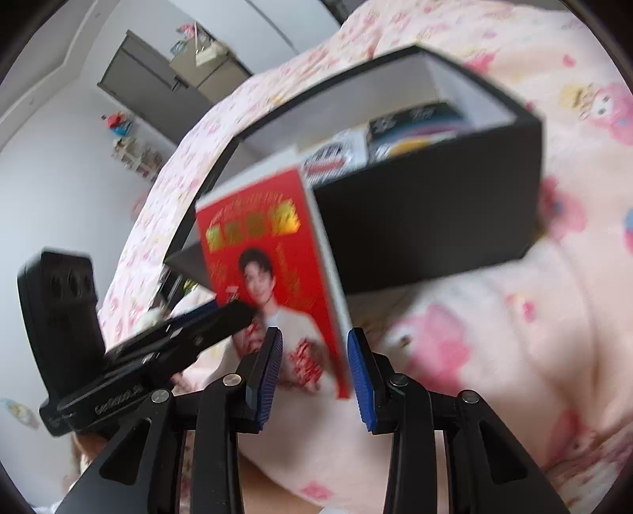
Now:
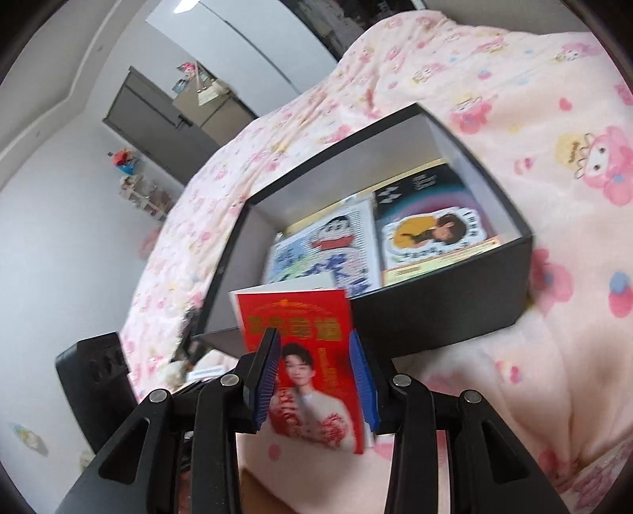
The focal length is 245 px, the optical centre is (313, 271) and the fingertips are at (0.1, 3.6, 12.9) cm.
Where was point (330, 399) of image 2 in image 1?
[297, 316]
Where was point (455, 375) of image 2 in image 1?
[456, 309]
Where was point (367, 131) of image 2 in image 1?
[363, 68]
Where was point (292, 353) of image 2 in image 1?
[250, 260]
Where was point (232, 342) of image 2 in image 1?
[196, 264]
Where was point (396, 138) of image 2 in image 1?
[393, 76]
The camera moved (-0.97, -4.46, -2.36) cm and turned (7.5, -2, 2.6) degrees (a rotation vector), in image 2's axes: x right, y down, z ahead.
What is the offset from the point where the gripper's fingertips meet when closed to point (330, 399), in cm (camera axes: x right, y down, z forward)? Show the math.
Same point in image 1: (297, 316)
Lens distortion: too large to triangulate
Depth by eye ≈ 15.1 cm
Right of the camera ≈ 1.2 cm
Down from the camera ≈ 8.8 cm
From the fingertips = (right, down, depth) - fingertips = (1.2, 8.8, 15.1) - (0.1, 3.6, 12.9) = (1.1, 5.2, 2.2) cm
Between the fingers? no
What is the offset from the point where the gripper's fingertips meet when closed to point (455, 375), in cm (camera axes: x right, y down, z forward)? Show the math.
Same point in image 1: (456, 309)
Lens distortion: too large to triangulate
Depth by eye ≈ 15.5 cm
Right of the camera ≈ 11.1 cm
Down from the camera ≈ 8.2 cm
From the fingertips = (right, down, depth) - fingertips = (11.1, 8.2, 15.5) - (0.1, 3.6, 12.9) = (11.0, 4.6, 2.6) cm
Between the fingers? no
